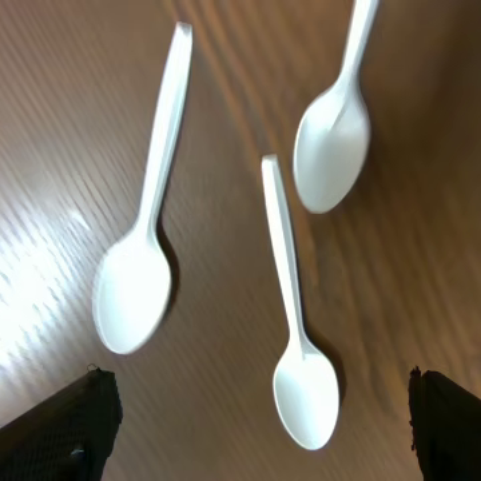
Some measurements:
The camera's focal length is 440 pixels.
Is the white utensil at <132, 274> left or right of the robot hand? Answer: Left.
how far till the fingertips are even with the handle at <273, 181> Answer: ~15.3 centimetres.
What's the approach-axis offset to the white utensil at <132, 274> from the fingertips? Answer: ~12.7 centimetres.
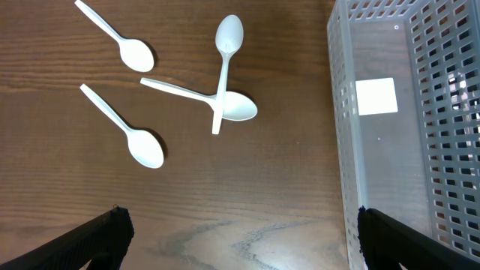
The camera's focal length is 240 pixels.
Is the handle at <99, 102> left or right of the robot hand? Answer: Left.
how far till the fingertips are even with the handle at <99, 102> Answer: ~25.1 centimetres.
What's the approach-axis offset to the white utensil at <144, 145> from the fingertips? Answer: ~21.0 centimetres.
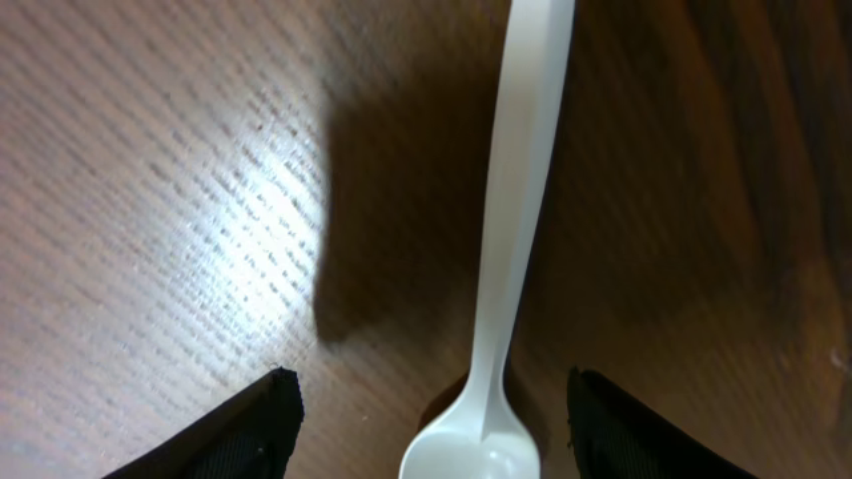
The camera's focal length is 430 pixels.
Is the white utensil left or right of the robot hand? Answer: Right.
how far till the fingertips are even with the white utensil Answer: ~0.7 centimetres.
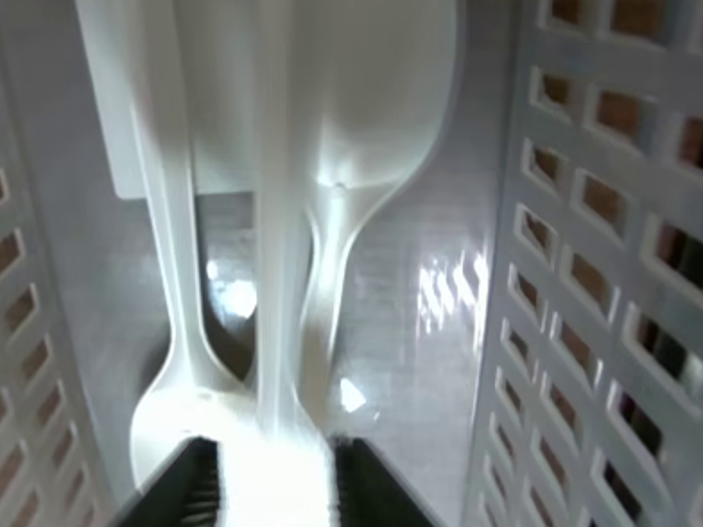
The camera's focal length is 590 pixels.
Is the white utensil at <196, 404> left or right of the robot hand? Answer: Left.
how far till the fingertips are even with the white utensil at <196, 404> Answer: ~5.5 centimetres.
